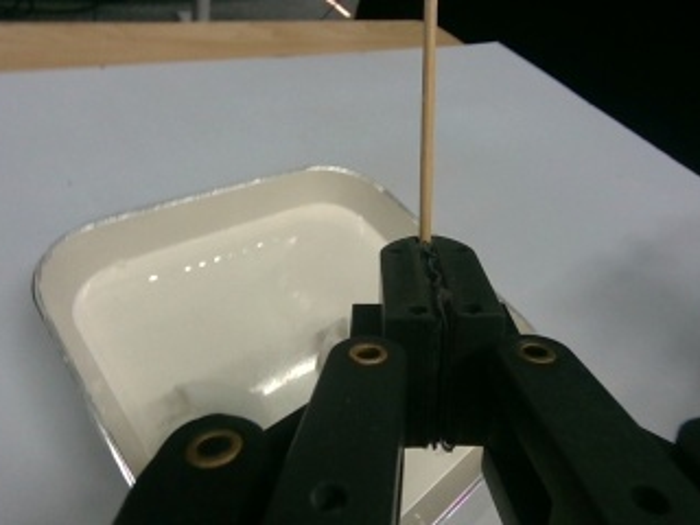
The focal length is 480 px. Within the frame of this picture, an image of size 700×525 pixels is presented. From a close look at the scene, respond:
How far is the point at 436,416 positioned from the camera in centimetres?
8.2

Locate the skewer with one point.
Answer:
(425, 121)

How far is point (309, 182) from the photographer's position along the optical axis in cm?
23.2

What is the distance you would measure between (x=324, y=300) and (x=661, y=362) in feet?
0.57

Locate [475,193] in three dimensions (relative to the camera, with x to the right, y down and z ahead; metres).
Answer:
(0.078, -0.043, 0.290)

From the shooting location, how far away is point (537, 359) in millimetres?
70

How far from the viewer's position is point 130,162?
0.23 meters

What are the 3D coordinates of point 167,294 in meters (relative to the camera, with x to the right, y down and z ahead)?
(-0.069, 0.012, 0.184)

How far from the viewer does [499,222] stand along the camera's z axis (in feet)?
0.90

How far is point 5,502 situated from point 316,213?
0.16 metres

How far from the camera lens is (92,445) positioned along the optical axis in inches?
5.67

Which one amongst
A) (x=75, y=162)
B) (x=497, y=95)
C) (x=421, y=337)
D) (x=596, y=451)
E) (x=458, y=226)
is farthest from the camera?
(x=497, y=95)

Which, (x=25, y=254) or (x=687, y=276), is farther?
(x=687, y=276)

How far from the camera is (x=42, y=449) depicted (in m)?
0.14

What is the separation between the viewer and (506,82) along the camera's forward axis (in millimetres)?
433

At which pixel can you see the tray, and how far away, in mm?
(62, 272), 167 mm

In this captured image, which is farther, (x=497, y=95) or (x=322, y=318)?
(x=497, y=95)

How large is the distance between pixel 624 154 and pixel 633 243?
0.443ft

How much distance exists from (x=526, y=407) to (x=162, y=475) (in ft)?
0.15
